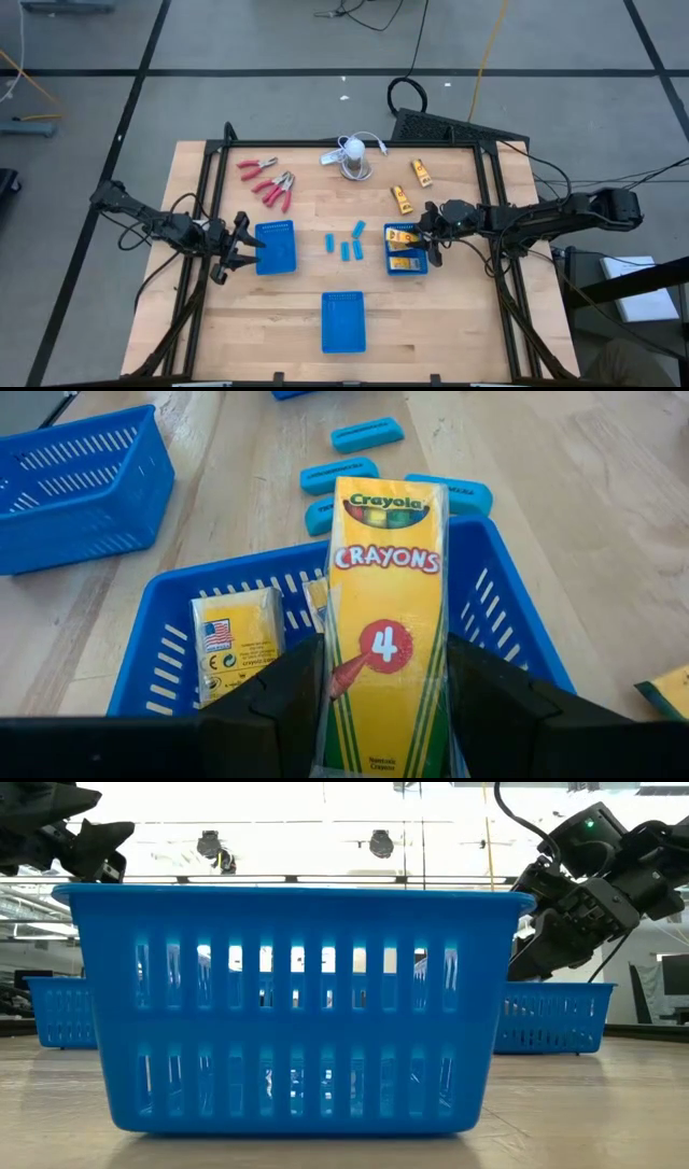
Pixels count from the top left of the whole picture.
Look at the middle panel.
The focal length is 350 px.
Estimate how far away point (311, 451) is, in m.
0.295
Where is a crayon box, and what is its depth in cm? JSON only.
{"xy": [386, 618], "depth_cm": 9.7}
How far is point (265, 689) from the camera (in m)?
0.068
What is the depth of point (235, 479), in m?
0.292
